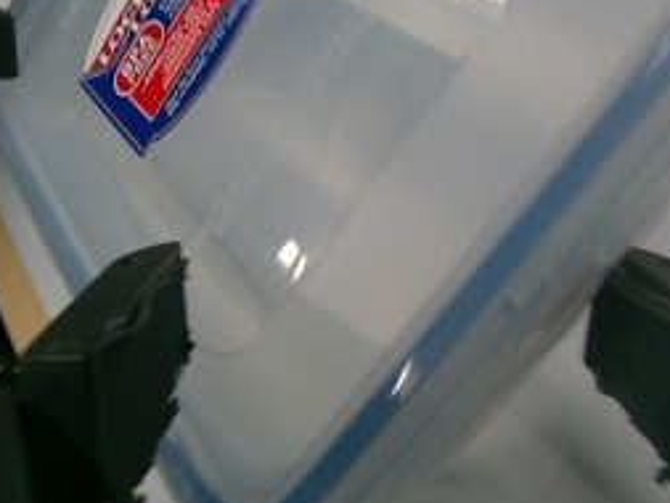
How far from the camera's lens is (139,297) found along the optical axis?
7.7 cm

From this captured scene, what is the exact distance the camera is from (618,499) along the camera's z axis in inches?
4.91

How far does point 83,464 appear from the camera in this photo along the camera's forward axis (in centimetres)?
6.6

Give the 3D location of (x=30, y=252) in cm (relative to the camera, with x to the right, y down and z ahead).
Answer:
(-12.9, 0.1, 24.4)

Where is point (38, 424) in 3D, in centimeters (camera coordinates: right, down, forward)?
(-3.3, 2.0, 6.5)

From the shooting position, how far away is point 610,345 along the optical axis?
0.269ft

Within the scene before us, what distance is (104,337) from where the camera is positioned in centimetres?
6.8

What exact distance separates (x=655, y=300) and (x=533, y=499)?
75mm

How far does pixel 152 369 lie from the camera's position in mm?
77

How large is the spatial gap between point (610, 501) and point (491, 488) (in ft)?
0.085

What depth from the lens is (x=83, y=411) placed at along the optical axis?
6.5 cm

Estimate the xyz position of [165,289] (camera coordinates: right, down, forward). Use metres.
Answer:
(-0.024, 0.005, 0.082)

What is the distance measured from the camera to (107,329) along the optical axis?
2.74 inches

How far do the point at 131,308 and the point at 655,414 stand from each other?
6.9 centimetres

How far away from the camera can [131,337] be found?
72 mm
